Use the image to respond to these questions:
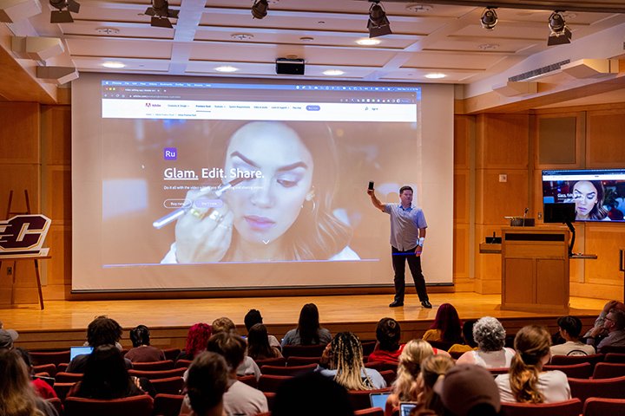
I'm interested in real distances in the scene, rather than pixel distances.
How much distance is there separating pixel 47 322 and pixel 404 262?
4270 mm

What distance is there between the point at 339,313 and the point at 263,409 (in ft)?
18.5

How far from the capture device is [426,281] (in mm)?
11023

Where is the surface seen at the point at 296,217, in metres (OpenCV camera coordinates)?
(-0.23, 0.15, 10.62)

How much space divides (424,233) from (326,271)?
7.19 feet

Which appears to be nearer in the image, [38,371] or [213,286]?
[38,371]

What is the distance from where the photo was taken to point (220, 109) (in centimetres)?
1041

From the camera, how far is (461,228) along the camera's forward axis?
37.1ft

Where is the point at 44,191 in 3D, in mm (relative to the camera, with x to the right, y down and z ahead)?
(-3710, -234, 10125)

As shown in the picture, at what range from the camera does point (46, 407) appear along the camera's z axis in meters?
3.07

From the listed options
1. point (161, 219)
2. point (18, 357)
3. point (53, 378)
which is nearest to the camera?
point (18, 357)

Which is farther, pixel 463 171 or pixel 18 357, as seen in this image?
pixel 463 171

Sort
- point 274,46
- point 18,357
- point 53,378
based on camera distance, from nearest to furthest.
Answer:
point 18,357, point 53,378, point 274,46

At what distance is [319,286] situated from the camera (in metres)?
10.7

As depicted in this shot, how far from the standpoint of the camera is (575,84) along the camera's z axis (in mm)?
8398

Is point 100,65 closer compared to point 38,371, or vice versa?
point 38,371

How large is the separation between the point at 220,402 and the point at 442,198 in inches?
349

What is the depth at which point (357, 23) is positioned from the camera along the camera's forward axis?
7.43 m

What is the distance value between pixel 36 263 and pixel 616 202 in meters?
7.80

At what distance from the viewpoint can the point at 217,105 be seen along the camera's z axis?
10422 mm

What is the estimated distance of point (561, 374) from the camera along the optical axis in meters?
3.49

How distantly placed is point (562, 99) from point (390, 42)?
2.69 metres

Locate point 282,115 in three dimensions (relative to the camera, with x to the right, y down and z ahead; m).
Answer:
(-0.43, -1.34, 10.57)
